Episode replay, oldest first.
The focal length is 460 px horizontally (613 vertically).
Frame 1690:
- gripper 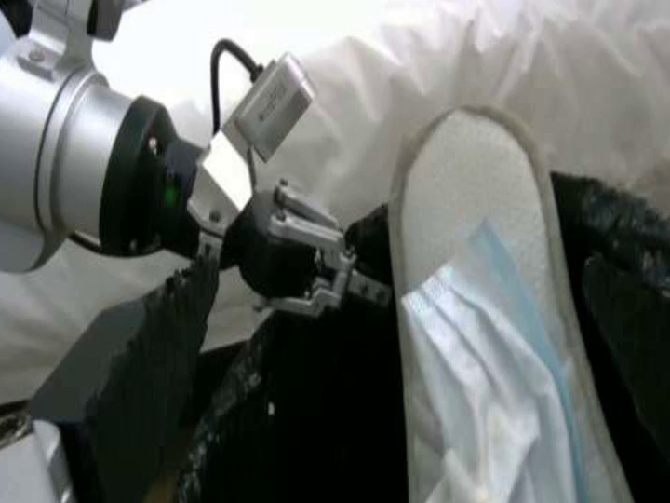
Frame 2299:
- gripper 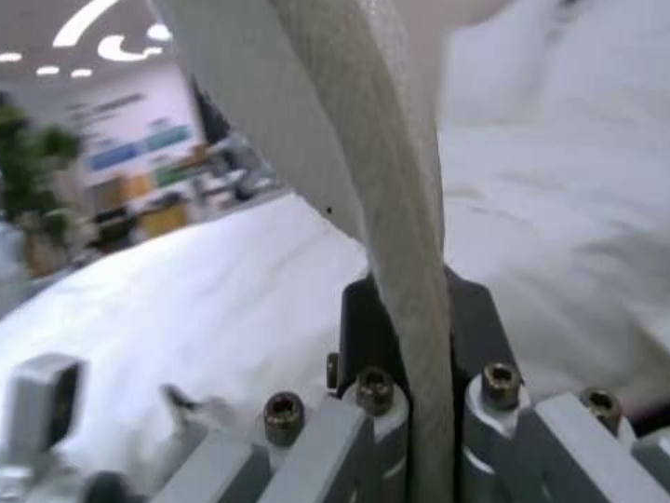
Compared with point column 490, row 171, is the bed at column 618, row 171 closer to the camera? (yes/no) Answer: Yes.
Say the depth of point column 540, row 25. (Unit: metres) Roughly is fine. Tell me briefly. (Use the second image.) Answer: Close to 1.33 metres.
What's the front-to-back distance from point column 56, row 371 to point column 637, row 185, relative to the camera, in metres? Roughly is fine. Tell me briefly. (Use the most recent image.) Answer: My estimate is 0.29 metres.
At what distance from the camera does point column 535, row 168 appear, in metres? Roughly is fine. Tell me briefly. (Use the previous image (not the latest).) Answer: About 0.22 metres.
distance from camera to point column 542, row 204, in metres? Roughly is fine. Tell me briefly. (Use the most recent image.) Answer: Close to 0.67 metres.
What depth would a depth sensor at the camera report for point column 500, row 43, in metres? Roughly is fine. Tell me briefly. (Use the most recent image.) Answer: Roughly 1.47 metres from the viewpoint.
